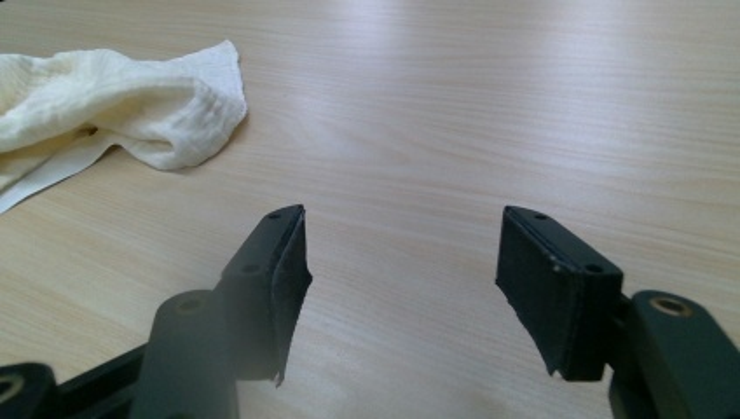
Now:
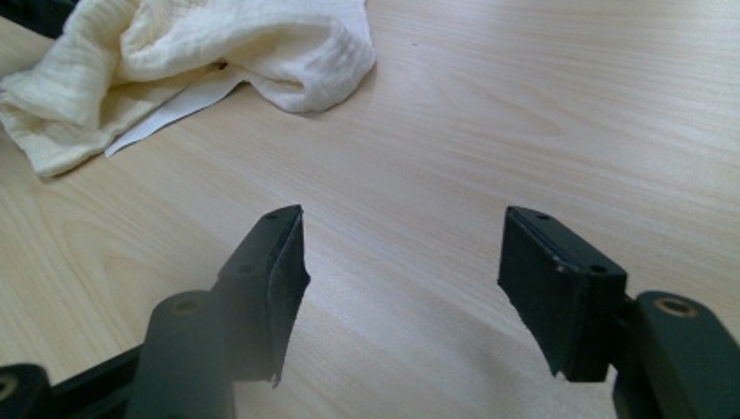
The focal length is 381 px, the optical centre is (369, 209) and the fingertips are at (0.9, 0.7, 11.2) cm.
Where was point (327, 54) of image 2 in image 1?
[193, 113]
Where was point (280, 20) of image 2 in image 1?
[141, 84]
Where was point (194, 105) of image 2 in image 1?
[60, 174]
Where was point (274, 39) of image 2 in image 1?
[141, 101]
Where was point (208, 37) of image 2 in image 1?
[66, 104]
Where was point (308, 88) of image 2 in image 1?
[176, 145]
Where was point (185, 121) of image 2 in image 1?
[51, 190]
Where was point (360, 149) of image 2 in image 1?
[232, 198]
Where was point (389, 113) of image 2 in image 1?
[261, 161]
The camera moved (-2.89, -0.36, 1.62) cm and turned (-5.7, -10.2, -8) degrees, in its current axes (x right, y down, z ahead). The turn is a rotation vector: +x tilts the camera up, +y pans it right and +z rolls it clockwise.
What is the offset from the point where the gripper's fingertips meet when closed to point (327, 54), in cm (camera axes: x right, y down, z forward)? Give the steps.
Same point in image 1: (193, 113)
Lens distortion: small
Without the rotation = (193, 113) rotated by (5.7, 10.2, 8) degrees = (282, 60)
Shift in x = 282 − 327 = -45 px
Pixels from centre = 282 − 369 = -87 px
Depth = (focal length × move right − pixels from centre × move ahead) ÷ shift = (381 × (-2.89) − (-87) × 1.62) ÷ (-45) = (-1101.09 − (-140.94)) ÷ (-45) = -960.15 ÷ (-45) = 21.3 cm
Right of the camera = (x − centre x) × depth ÷ focal length = (327 − 369) × 21.3 ÷ 381 = -2.3 cm
Down from the camera = (y − centre y) × depth ÷ focal length = (54 − 209) × 21.3 ÷ 381 = -8.7 cm
From the fingertips = (right, down, depth) − fingertips = (-2.3, -8.7, 21.3) − (0.9, 0.7, 11.2) = (-3.2, -9.4, 10.1) cm
If I closed now, would that point be between the fingertips? no
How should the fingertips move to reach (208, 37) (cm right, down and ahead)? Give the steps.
Same point in image 1: (66, 104)
Lens distortion: small
Without the rotation = (66, 104) rotated by (5.7, 10.2, 8) degrees = (173, 42)
Shift in x = 173 − 208 = -35 px
Pixels from centre = 173 − 369 = -196 px
Depth = (focal length × move right − pixels from centre × move ahead) ÷ shift = (381 × (-2.89) − (-196) × 1.62) ÷ (-35) = (-1101.09 − (-317.52)) ÷ (-35) = -783.57 ÷ (-35) = 22.4 cm
Right of the camera = (x − centre x) × depth ÷ focal length = (208 − 369) × 22.4 ÷ 381 = -9.5 cm
Down from the camera = (y − centre y) × depth ÷ focal length = (37 − 209) × 22.4 ÷ 381 = -10.1 cm
From the fingertips = (right, down, depth) − fingertips = (-9.5, -10.1, 22.4) − (0.9, 0.7, 11.2) = (-10.4, -10.8, 11.2) cm
If I closed now, would that point be between the fingertips? no
